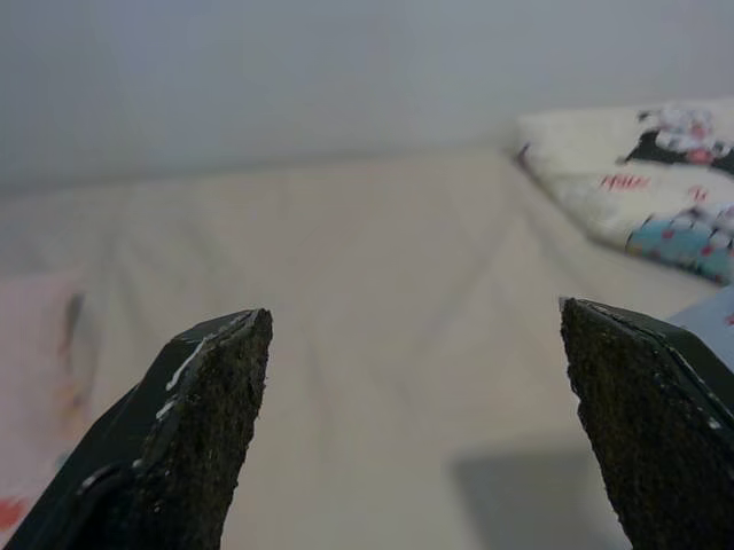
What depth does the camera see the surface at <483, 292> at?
Approx. 24.9 inches
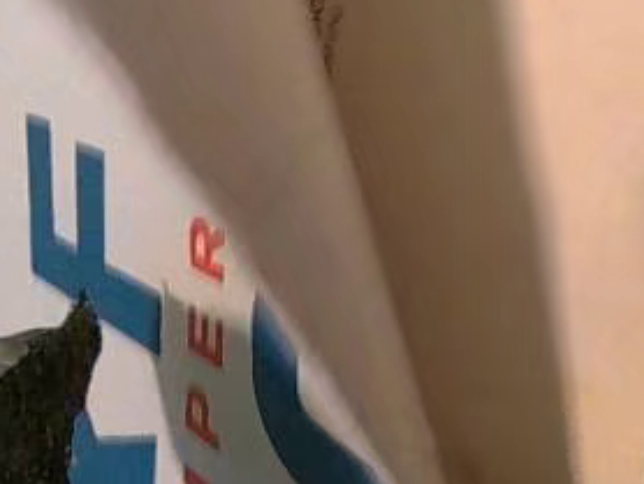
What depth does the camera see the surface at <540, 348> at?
Approx. 3.3 inches
